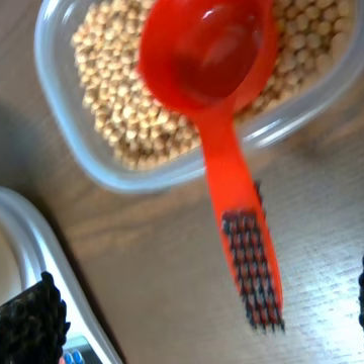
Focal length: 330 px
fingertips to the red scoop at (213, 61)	114 mm
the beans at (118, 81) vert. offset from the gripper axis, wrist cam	Up by 46 mm
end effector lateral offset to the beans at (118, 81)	Left by 46 mm
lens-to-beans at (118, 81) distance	181 mm
